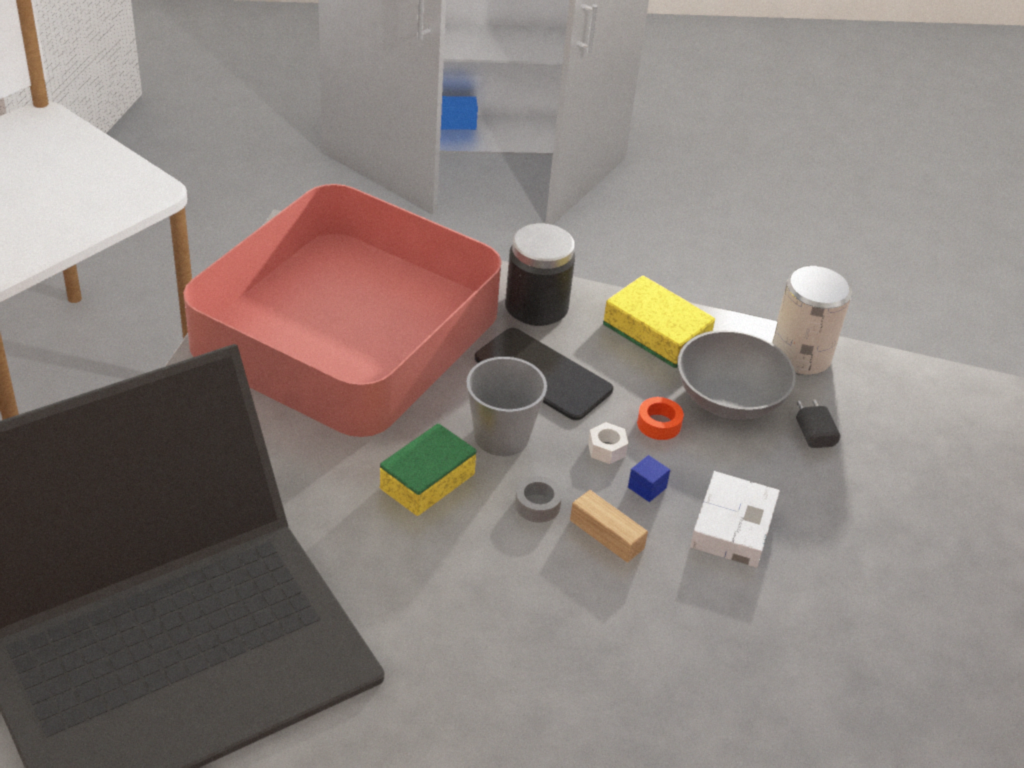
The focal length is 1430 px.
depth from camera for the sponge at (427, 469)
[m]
~1.47 meters
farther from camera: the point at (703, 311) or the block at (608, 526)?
The point at (703, 311)
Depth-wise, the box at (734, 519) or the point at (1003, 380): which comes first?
The box at (734, 519)
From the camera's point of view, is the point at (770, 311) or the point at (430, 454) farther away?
The point at (770, 311)
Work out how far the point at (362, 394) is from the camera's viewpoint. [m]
~1.51 meters
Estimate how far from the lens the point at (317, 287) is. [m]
~1.73 meters
